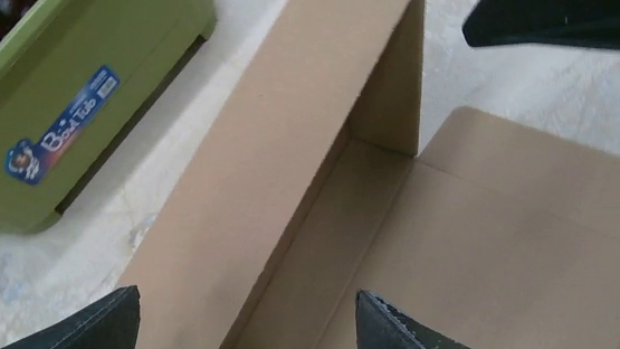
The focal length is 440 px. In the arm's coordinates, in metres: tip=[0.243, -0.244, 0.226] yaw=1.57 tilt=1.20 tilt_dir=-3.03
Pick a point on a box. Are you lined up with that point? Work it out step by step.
Box: pixel (325, 95)
Where the gripper would land if lowered straight down: (328, 343)
Offset right in the picture ≈ 0.028 m
Offset up in the picture ≈ 0.095 m
Picture right, in the arm's axes = (cos(yaw), sin(yaw)) = (cos(1.57), sin(1.57)) = (0.001, 1.000)
Picture up, in the arm's axes = (-sin(yaw), cos(yaw)) = (-1.000, 0.001)
Move = offset right × picture right + offset up × picture up = 0.028 × (0.001, 1.000) + 0.095 × (-1.000, 0.001) = (-0.095, 0.028) m
Target = tip + move = (0.243, -0.244) + (-0.095, 0.028) = (0.148, -0.216) m
Length of the move = √((-0.095)² + 0.028²) = 0.099 m
Lined up (within 0.02 m)? 0.099 ≥ 0.02, so no
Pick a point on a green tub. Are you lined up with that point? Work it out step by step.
Green tub: pixel (122, 15)
Where the gripper would land if lowered straight down: (328, 343)
Offset right in the picture ≈ -0.138 m
Offset up in the picture ≈ 0.248 m
Picture right, in the arm's axes = (cos(yaw), sin(yaw)) = (cos(1.57), sin(1.57)) = (0.001, 1.000)
Picture up, in the arm's axes = (-sin(yaw), cos(yaw)) = (-1.000, 0.001)
Move = offset right × picture right + offset up × picture up = -0.138 × (0.001, 1.000) + 0.248 × (-1.000, 0.001) = (-0.248, -0.138) m
Target = tip + move = (0.243, -0.244) + (-0.248, -0.138) = (-0.005, -0.382) m
Length of the move = √((-0.248)² + (-0.138)²) = 0.284 m
Lined up (within 0.02 m)? 0.284 ≥ 0.02, so no
